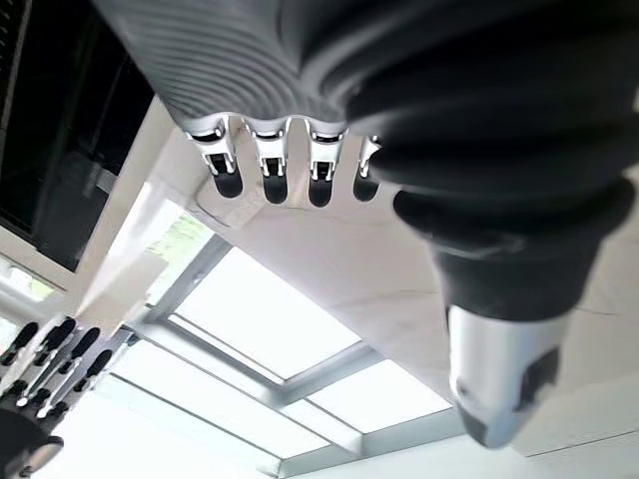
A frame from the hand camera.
### Which one is more in the foreground, point (266, 175) or point (19, 68)?
point (266, 175)

### Is point (243, 52) further away from the camera than point (107, 220)?
no

### Who's farther from the camera here, point (73, 134) or point (483, 323)?
point (73, 134)

### Tell me the distance from the viewpoint to point (74, 194). [m] Number only.
0.553

### If you measured straight from point (74, 194) to point (266, 175) with a ruler, what would you get in m? Number only.
0.565

